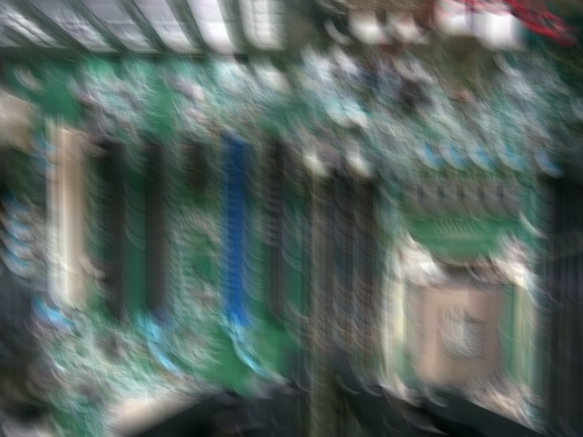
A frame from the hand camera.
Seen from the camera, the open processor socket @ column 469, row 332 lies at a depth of 19.0 centimeters.
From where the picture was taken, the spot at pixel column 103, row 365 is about 18.7 centimeters away.
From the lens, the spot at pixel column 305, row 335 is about 18.9 centimeters away.
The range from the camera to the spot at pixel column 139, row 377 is 18.8 centimeters.
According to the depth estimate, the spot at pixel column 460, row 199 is 18.3 centimeters from the camera.
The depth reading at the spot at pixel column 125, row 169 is 18.2 centimeters.
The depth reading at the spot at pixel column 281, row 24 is 15.4 centimeters.
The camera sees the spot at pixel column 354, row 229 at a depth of 18.6 centimeters.
